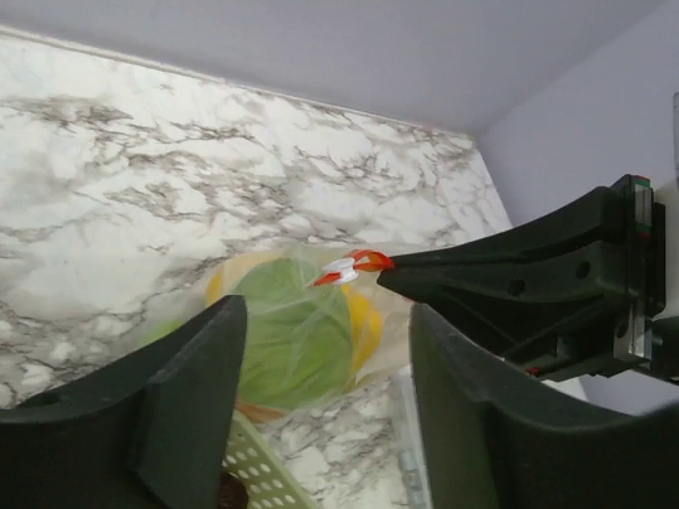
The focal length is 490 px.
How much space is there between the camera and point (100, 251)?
16.68 inches

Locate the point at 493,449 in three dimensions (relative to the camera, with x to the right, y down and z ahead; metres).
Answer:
(0.020, 0.026, 0.065)

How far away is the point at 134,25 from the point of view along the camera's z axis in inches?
20.03

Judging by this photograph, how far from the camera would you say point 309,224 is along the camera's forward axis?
59.0 centimetres

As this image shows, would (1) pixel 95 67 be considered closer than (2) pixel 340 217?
Yes

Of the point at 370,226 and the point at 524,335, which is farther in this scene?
the point at 370,226

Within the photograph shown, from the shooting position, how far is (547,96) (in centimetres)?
88.0

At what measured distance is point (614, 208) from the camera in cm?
20.0

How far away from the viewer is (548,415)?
6.7cm

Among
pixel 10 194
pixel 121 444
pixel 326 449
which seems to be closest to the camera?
pixel 121 444

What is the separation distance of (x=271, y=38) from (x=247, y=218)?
222mm

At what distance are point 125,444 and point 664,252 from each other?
20.6cm

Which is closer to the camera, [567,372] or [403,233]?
[567,372]

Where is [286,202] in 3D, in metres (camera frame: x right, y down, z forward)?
(-0.062, -0.062, 0.583)

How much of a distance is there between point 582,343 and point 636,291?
1.70 inches

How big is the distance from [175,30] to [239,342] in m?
0.493

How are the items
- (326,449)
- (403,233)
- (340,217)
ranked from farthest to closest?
(403,233), (340,217), (326,449)

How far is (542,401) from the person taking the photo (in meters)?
0.075

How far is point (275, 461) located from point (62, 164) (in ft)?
1.030

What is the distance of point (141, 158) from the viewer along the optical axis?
48.7 cm

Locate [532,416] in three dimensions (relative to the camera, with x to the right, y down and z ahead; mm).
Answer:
(26, 22, 66)

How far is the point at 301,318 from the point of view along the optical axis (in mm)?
295

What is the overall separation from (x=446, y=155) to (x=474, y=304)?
658mm
